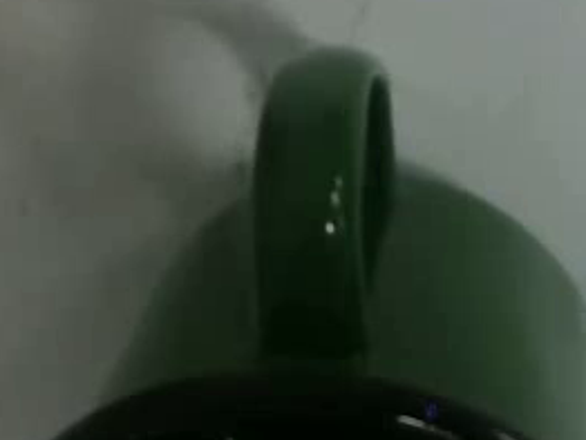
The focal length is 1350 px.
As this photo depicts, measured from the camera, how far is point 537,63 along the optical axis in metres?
0.224

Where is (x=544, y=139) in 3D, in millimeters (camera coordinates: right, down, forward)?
(43, -14, 228)

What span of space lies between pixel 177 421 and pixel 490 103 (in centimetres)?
10.6

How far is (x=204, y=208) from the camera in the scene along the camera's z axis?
0.242 m

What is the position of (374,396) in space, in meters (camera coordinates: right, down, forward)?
(0.008, 0.018, 0.137)

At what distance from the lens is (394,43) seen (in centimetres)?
22.7

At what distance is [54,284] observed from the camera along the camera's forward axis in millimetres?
253

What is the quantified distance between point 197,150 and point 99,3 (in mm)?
29

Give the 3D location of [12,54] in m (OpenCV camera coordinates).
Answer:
(-0.047, -0.028, 0.238)

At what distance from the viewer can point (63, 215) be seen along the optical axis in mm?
247

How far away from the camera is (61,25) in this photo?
234 millimetres

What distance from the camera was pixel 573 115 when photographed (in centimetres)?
22.6

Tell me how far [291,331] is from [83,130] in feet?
0.359

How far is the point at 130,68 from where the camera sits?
0.235 metres

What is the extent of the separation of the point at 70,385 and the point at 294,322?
0.421ft

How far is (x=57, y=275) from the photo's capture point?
252 mm

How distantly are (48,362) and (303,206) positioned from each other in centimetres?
12.8

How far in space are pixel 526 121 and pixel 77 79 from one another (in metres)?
0.077
